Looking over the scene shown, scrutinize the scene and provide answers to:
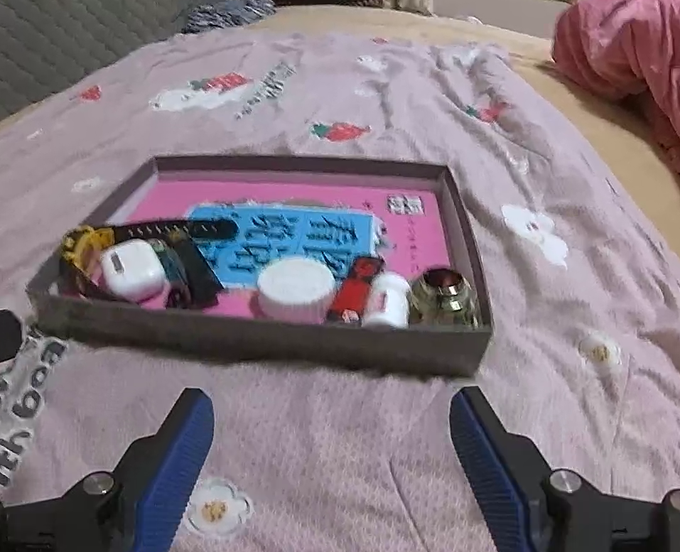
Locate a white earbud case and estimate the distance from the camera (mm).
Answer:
[133,272], 276 mm

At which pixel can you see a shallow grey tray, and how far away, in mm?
(268, 339), 237 mm

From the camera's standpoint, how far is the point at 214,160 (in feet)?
1.367

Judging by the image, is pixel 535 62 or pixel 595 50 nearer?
pixel 595 50

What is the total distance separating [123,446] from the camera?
204 millimetres

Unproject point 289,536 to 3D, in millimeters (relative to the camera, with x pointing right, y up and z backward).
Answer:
(-23, -122, -177)

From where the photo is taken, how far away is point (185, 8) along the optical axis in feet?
3.833

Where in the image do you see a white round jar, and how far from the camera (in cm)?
(293, 290), 26.7 cm

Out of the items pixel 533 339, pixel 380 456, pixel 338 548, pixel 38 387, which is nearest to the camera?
pixel 338 548

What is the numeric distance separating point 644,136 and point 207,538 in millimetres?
886

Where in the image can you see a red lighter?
(357, 293)

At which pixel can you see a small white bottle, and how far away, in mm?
(389, 307), 242 mm

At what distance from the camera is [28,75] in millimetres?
645

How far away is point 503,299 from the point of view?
303mm

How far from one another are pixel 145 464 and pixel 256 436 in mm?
140

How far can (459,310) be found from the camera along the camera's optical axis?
0.795ft

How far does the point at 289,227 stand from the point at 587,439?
271 millimetres

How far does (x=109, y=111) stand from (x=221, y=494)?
598mm

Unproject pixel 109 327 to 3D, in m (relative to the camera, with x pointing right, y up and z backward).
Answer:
(-0.145, -0.032, -0.246)

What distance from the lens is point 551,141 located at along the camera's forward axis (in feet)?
1.551

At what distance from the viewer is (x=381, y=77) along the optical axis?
0.664 metres

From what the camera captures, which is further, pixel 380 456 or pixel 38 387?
pixel 38 387

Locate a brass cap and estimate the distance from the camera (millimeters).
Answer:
(443, 300), 242 millimeters
